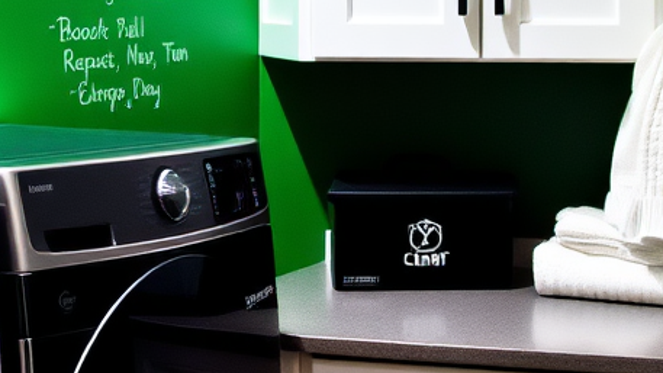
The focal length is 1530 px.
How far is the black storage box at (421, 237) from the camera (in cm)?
291.6
